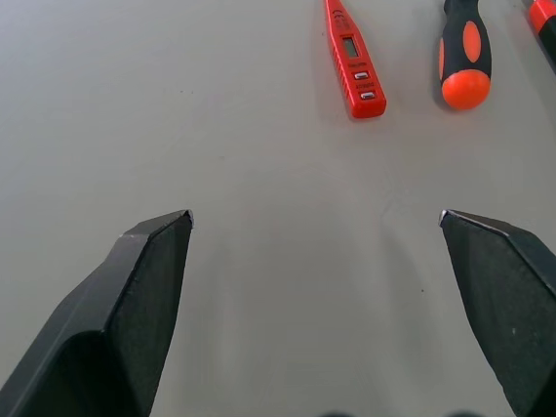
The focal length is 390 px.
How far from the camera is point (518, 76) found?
0.628ft

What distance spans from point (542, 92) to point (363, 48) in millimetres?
91

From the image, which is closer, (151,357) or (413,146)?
(151,357)

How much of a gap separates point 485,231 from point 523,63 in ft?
0.528

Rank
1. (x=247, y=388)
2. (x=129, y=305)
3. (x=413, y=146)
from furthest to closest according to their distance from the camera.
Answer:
(x=413, y=146) → (x=247, y=388) → (x=129, y=305)

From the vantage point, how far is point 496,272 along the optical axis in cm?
7.7

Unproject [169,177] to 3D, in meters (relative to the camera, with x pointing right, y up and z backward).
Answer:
(-0.050, 0.014, -0.179)

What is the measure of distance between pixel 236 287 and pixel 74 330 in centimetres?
9.6

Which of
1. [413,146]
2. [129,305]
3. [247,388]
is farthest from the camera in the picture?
[413,146]

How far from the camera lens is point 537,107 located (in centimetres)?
18.3

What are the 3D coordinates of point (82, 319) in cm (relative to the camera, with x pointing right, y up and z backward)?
(-3.1, -1.7, -6.1)

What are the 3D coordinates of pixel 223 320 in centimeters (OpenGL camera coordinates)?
(-2.1, -4.3, -14.9)

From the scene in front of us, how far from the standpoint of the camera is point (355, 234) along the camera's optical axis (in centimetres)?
16.3

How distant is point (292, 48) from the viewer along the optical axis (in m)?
0.208

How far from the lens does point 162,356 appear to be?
0.267 ft

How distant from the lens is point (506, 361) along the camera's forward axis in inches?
2.87

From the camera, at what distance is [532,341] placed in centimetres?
6.6

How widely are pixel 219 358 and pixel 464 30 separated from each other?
0.194m

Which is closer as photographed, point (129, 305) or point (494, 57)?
point (129, 305)

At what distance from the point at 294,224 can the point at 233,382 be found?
6.6 cm

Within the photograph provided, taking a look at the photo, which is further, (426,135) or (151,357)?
(426,135)

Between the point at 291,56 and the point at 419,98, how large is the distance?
0.071 meters

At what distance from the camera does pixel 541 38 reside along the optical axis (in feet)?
0.655
